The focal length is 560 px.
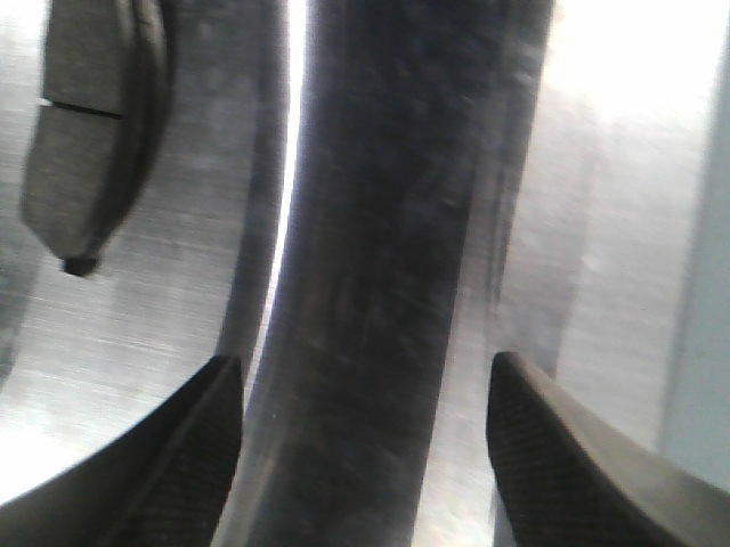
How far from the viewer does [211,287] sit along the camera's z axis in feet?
0.695

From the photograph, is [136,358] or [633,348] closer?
[633,348]

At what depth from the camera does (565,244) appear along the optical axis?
18.8 cm

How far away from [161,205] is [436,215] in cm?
10.2

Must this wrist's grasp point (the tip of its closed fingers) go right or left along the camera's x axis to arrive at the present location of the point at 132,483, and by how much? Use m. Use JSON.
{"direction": "left", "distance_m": 0.029}

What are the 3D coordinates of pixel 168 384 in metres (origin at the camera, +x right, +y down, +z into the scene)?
(-0.076, 0.050, 0.218)

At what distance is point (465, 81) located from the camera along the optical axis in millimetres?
190

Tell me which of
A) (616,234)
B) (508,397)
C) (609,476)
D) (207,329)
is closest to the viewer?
(609,476)

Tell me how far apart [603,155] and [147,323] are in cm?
17.4

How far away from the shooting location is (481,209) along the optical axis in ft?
0.632

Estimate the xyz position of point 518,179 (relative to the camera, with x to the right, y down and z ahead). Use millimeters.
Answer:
(51, -25, 189)

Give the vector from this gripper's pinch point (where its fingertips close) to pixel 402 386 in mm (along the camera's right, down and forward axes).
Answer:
(13, 17, 82)

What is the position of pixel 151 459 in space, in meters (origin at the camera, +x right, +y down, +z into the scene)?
(-0.029, 0.028, 0.077)

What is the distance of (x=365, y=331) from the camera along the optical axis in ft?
0.665

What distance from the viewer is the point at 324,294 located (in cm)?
20.4

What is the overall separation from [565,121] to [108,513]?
16.9 centimetres

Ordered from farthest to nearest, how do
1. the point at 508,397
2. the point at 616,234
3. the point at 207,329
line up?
the point at 207,329
the point at 616,234
the point at 508,397

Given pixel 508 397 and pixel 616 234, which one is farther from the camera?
pixel 616 234

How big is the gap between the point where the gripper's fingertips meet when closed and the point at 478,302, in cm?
8.5

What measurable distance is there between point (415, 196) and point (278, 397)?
89 millimetres

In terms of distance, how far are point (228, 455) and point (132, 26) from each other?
154mm

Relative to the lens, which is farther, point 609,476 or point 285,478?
point 285,478

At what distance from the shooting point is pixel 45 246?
0.222m

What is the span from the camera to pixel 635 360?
0.617 feet

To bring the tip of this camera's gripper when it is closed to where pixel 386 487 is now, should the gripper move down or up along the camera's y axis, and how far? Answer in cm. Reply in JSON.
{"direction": "down", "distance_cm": 5.5}

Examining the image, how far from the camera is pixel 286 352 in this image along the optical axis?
0.208 m

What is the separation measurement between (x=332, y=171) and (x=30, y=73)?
0.125 m
